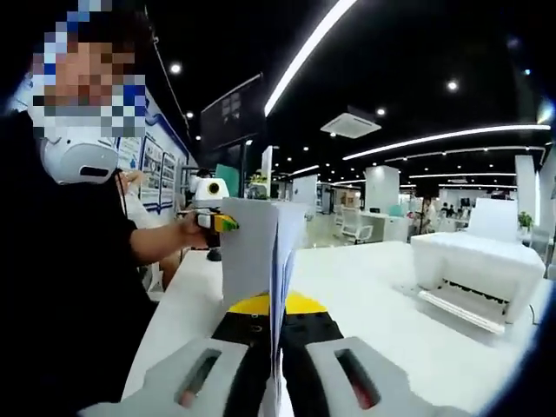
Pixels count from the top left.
distance camera pixel (344,225)
In feet, please. A rough figure will do. Spell it out.

Twelve feet.

which is nearer, pixel (420,270) or pixel (322,129)

Pixel (420,270).

Please identify which of pixel (402,313) and pixel (151,298) is nearest the camera.

Pixel (402,313).

For this image, determine the depth of pixel (177,160). In feet, please. A rough figure will do. Spell it out.

Thirteen feet.

What's the depth of pixel (339,61) in this frame (feet)? A rough figure will do. Spell it out.

Six feet.

In three-dimensional space, how far apart are pixel (322,129) and pixel (177,160) (feet)? A rough figure will do. Spell it out.

Twelve feet.

What is the true 3D distance from pixel (402,313) to pixel (339,61) (feet)? A rough figure will do. Spell it out.

Nine feet.

